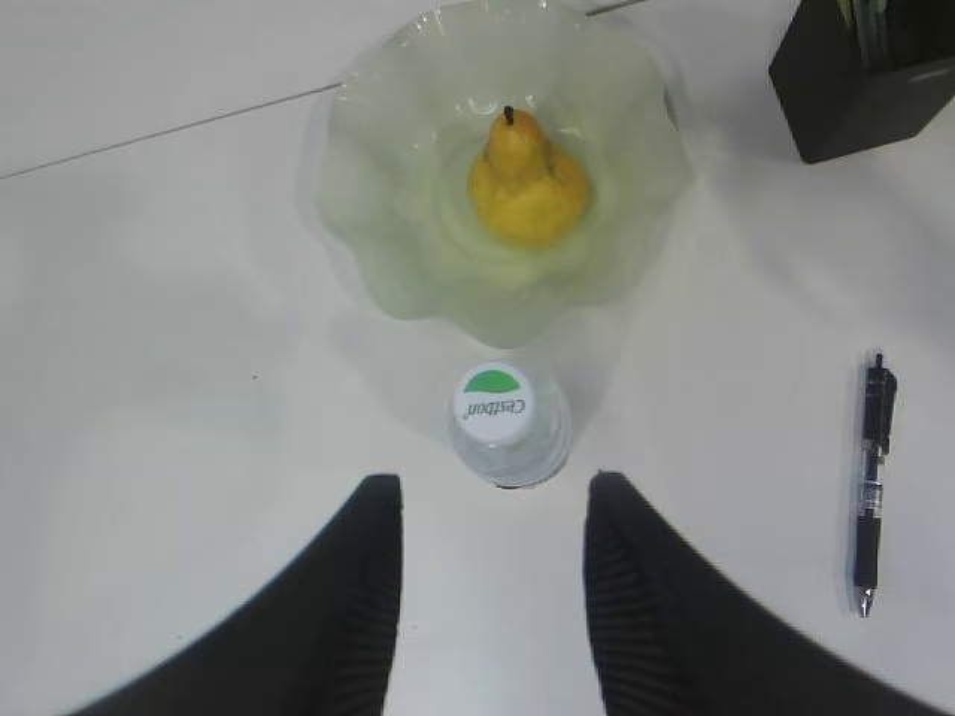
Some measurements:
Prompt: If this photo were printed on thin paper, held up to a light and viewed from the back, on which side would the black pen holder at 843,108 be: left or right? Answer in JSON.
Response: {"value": "left"}

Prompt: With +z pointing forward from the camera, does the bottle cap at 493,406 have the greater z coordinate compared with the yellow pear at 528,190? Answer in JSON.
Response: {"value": "no"}

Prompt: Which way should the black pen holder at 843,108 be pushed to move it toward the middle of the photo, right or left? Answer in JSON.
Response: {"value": "left"}

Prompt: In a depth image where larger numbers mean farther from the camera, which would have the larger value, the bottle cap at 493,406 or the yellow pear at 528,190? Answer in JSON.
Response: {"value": "the yellow pear"}

